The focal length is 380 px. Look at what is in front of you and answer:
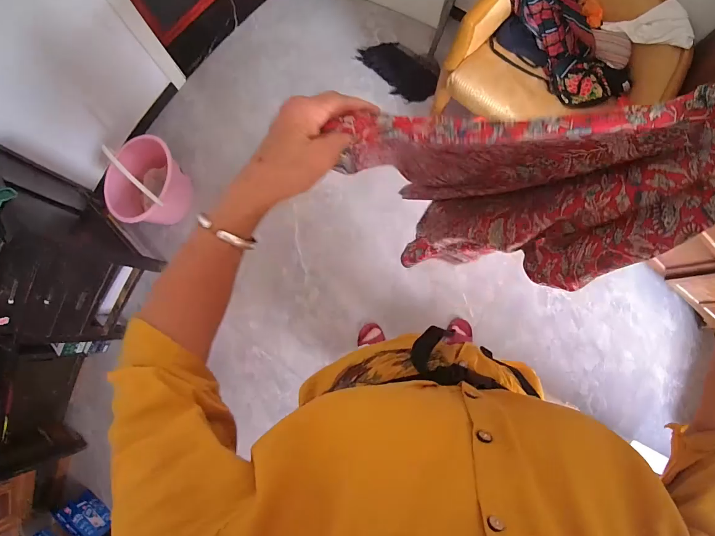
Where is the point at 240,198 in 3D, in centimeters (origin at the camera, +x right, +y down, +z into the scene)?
(-9.5, -5.4, 29.4)

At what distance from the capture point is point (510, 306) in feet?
4.12

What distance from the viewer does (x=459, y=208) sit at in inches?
21.66

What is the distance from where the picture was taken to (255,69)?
133.0 centimetres

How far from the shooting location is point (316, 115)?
0.29 metres

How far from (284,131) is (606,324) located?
1.41m

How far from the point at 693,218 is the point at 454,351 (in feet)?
0.97

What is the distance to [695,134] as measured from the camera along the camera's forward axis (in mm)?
165

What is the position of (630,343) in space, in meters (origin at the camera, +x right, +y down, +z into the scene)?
(1.059, 0.325, 1.198)

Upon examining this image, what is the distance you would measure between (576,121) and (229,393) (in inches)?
50.74

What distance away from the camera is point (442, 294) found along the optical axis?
128.2 centimetres

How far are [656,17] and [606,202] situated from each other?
940 millimetres

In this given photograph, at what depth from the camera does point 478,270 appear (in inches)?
50.31

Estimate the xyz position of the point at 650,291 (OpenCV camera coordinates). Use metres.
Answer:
(1.144, 0.116, 1.179)

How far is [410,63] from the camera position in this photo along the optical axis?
52.37 inches

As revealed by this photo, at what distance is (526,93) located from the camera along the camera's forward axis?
0.92 meters
